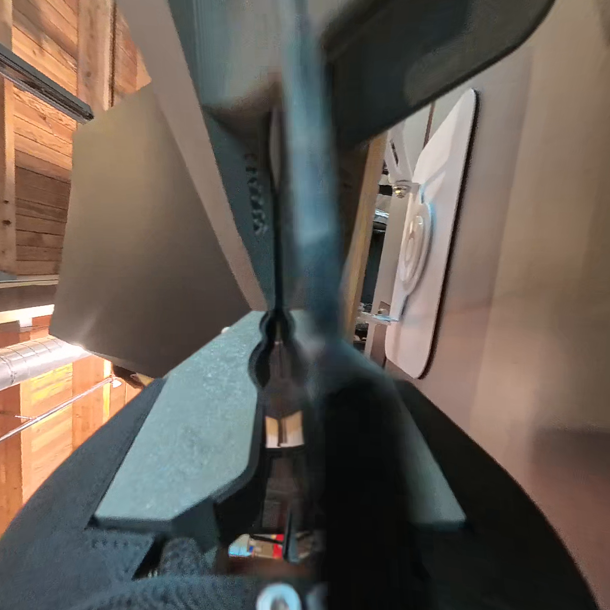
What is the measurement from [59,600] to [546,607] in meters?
0.069

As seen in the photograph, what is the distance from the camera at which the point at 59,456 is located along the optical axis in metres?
4.014

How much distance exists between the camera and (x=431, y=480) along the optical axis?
2.72 inches

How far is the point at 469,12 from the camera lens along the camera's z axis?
79 mm

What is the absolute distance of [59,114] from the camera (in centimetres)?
366.3

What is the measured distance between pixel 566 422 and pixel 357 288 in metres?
0.173

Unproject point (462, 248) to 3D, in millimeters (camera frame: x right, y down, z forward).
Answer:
(108, -37, 276)

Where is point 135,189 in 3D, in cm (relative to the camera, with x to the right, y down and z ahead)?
(-17.8, -11.7, 40.2)

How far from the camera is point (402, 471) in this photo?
0.071 m

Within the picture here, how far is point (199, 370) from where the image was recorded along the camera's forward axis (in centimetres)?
9.5

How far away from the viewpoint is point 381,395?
0.090 meters

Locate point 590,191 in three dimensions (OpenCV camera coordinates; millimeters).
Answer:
(106, -41, 155)

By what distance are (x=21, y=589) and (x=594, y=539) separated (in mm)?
151

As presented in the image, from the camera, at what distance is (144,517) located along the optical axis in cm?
5.9

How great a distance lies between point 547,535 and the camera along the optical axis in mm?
61
